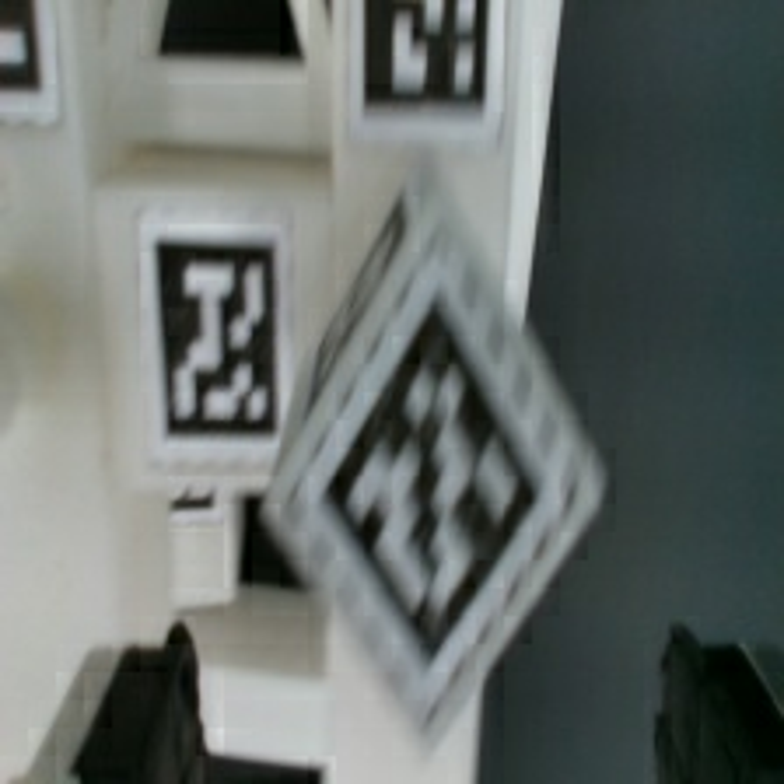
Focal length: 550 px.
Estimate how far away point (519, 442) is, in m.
0.068
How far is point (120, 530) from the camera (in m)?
0.106
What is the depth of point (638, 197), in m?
0.193
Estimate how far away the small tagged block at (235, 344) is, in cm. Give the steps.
Real size ≈ 2.5 cm
Endpoints: (145, 344), (288, 344)
Size in the image = 288 - 145 = 143 px
Distance from the camera = focal length × real size / size in the image = 550 × 2.5 / 143 = 9.6 cm
